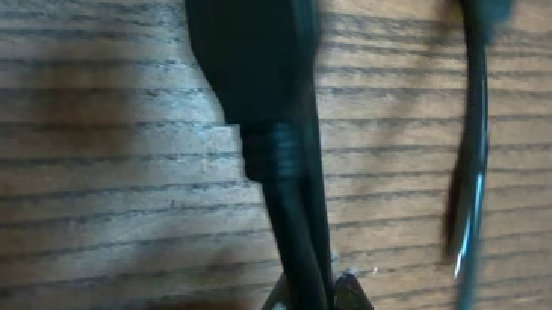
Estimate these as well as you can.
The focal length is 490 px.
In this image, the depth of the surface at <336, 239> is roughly 6 inches.
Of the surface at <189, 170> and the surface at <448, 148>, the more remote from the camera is the surface at <448, 148>.
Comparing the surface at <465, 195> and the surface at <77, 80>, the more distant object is the surface at <465, 195>.
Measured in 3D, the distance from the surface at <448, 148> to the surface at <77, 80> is 4 inches.
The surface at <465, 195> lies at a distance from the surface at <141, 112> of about 4 inches.
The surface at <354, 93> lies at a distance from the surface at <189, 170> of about 2 inches.
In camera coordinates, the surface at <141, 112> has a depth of 5 inches.
